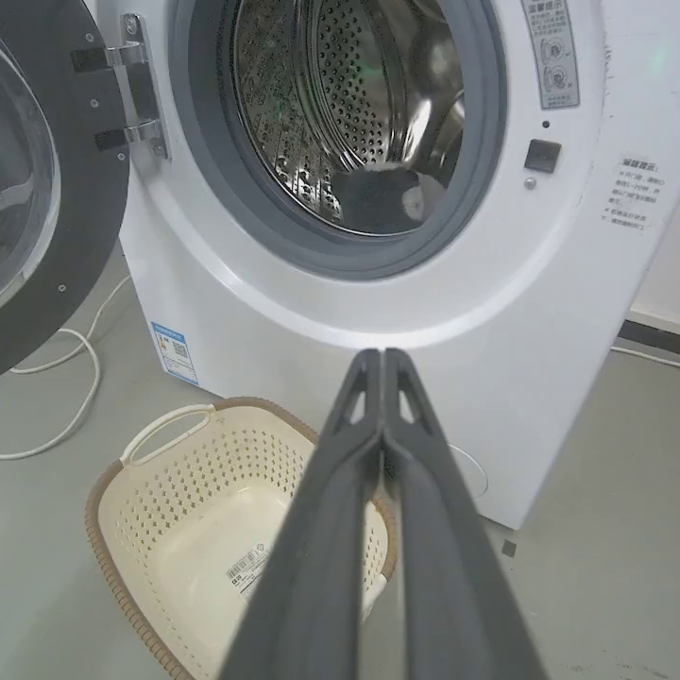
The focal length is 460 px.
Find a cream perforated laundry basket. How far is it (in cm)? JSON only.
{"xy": [190, 501], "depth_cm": 60.5}
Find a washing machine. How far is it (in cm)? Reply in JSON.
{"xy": [383, 173], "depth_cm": 57.7}
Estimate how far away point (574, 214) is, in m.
0.34
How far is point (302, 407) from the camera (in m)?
0.65
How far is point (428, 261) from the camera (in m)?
0.45
